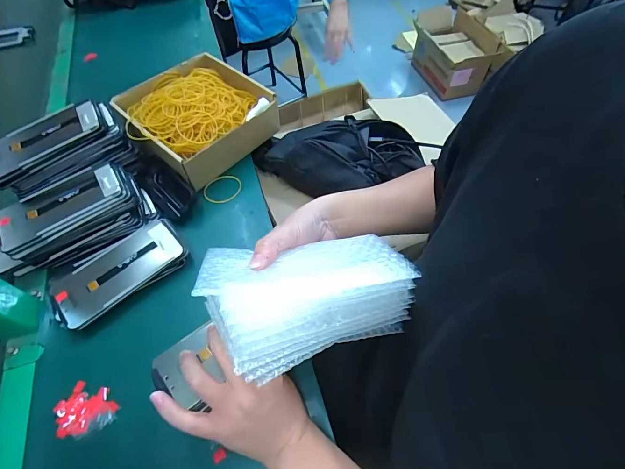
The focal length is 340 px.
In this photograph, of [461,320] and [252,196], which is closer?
[461,320]

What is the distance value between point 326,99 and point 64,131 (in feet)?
3.031

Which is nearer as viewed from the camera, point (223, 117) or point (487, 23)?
point (223, 117)

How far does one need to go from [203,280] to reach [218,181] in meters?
0.300

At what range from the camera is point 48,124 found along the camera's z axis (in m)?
0.478

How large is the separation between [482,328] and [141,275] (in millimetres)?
389

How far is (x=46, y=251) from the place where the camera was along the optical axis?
0.438m

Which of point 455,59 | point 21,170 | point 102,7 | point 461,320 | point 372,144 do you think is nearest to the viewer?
point 461,320

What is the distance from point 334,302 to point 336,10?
3.544 ft

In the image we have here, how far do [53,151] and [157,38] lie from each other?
1.512 ft

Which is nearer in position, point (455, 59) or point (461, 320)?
point (461, 320)

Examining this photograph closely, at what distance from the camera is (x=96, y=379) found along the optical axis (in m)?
0.392

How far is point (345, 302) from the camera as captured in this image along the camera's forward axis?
0.299 metres

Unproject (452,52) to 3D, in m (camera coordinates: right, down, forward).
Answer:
(0.729, -0.952, 1.799)

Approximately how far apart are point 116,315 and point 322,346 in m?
0.287

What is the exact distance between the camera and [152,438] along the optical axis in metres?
0.364

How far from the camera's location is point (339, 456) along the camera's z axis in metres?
0.320

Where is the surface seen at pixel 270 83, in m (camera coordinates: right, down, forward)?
(-0.238, -0.844, 1.916)

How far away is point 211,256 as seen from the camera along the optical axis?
1.070 ft

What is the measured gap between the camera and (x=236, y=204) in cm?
52.3

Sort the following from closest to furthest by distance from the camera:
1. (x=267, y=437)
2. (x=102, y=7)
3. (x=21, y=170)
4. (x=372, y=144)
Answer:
(x=267, y=437) → (x=21, y=170) → (x=372, y=144) → (x=102, y=7)

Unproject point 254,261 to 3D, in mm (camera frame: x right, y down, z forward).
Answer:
(-54, 26, 318)

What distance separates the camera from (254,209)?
0.522 meters
